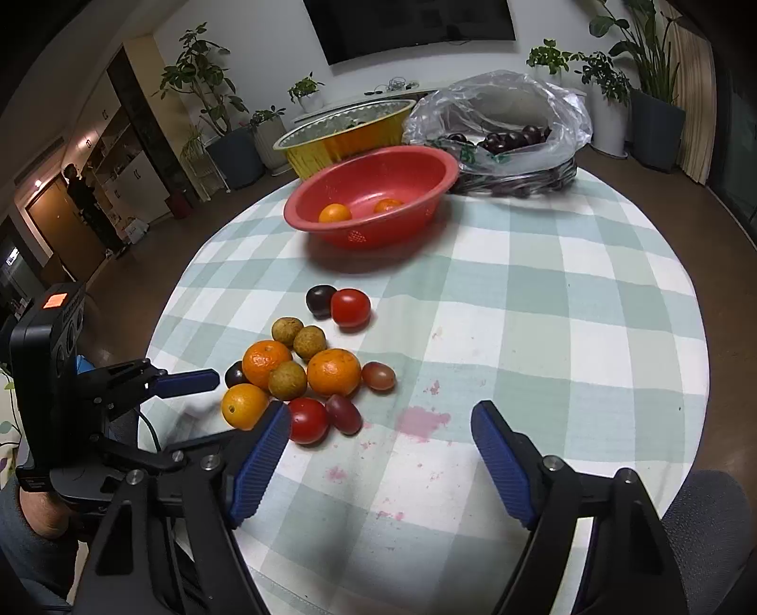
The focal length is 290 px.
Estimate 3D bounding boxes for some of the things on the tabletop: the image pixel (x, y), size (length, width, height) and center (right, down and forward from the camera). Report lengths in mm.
1. red grape: [344, 415], [22, 17, 20], [-21, 70, 175] mm
2. red tomato: [350, 308], [29, 22, 27], [-21, 4, 229] mm

